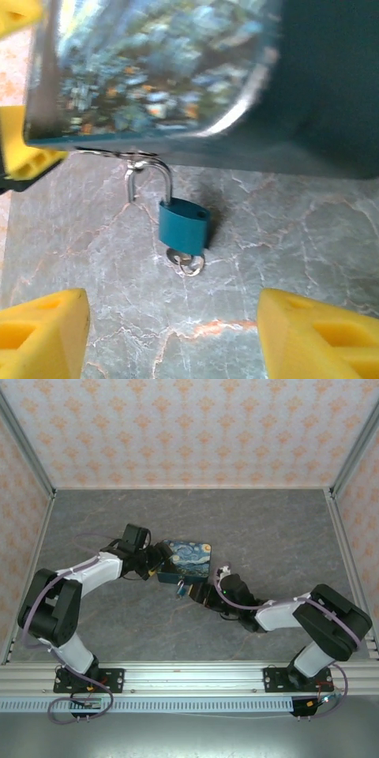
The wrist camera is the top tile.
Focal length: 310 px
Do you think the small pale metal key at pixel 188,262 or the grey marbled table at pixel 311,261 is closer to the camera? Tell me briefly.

Should be the grey marbled table.

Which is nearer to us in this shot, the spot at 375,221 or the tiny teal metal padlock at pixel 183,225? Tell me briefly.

I'd say the spot at 375,221.

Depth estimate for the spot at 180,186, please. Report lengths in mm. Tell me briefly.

About 178 mm.

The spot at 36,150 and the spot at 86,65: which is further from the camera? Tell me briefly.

The spot at 36,150, by depth.

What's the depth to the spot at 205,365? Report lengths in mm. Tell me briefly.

149 mm or so.

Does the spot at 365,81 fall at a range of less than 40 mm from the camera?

no

